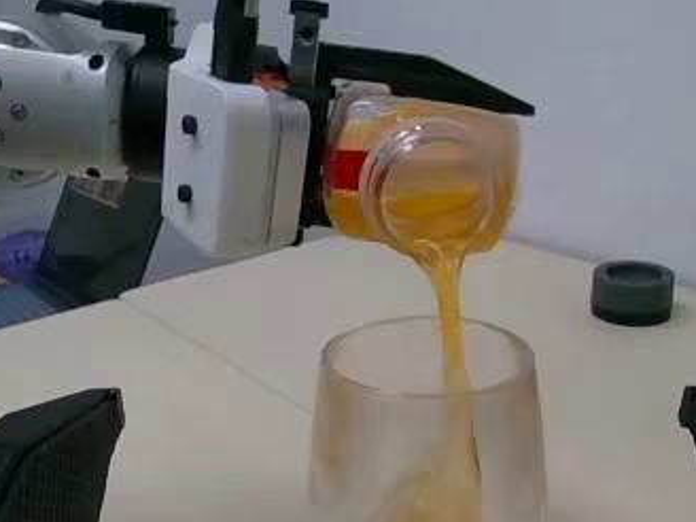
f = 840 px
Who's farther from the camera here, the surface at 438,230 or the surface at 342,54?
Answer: surface at 342,54
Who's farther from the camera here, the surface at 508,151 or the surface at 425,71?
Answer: surface at 425,71
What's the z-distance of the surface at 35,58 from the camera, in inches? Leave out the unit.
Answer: 10.5
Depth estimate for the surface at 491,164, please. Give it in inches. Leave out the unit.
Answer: 9.8
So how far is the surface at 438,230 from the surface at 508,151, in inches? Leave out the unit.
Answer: 1.2
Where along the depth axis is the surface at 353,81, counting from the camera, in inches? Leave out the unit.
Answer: 11.1
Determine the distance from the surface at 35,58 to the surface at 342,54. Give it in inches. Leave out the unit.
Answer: 3.9
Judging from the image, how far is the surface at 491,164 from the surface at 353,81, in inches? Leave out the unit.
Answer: 2.4
